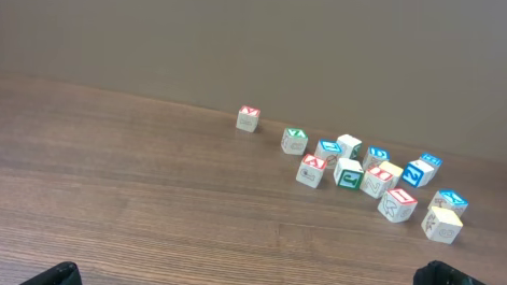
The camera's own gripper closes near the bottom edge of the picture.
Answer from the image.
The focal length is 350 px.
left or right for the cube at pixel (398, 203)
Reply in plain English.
The cube at pixel (398, 203) lies to the gripper's right.
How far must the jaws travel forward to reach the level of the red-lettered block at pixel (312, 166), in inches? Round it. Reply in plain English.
Measured along the approach axis, the fingertips are short of the red-lettered block at pixel (312, 166) by 13 in.
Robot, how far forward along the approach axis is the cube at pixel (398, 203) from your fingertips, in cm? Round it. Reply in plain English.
For the fingertips to be even with the cube at pixel (398, 203), the arm must advance 29 cm.
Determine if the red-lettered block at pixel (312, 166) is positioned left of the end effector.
no
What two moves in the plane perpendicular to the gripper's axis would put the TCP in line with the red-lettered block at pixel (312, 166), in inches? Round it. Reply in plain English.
Aligning the claw with the red-lettered block at pixel (312, 166) in the gripper's frame takes 3 in to the right and 6 in down.
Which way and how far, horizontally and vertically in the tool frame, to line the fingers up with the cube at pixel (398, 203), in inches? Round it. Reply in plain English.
To center the cube at pixel (398, 203) on the tool axis, the gripper moves 7 in to the right and 7 in down.
